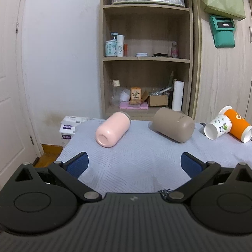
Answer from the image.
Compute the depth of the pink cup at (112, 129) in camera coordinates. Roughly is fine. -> 352 mm
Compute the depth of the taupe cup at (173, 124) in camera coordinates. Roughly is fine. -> 360 mm
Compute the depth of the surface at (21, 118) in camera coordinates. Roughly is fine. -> 1083 mm
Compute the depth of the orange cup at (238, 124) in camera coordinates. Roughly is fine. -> 360 mm
